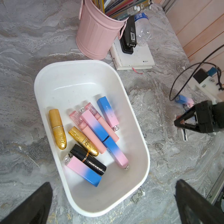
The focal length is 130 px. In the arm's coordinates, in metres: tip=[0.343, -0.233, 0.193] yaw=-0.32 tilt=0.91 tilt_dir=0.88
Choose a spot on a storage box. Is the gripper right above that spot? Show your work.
Storage box: pixel (73, 63)
Spot straight below the gripper: (77, 173)
Gap right in the image ~ -0.033 m
Gap up in the image ~ 0.179 m
Image right, in the arm's axes = (cos(yaw), sin(yaw)) = (cos(-0.32), sin(-0.32)) = (0.949, -0.315)
Image up, in the arm's axes = (-sin(yaw), cos(yaw)) = (0.315, 0.949)
Move = gap right * image right + gap up * image up = -0.033 * (0.949, -0.315) + 0.179 * (0.315, 0.949) = (0.025, 0.180) m
Target = tip + move = (0.343, -0.233) + (0.025, 0.180) = (0.368, -0.053) m
Distance to move = sqrt(0.025**2 + 0.180**2) = 0.182 m
Lined up (within 0.02 m)? 0.182 >= 0.02, so no
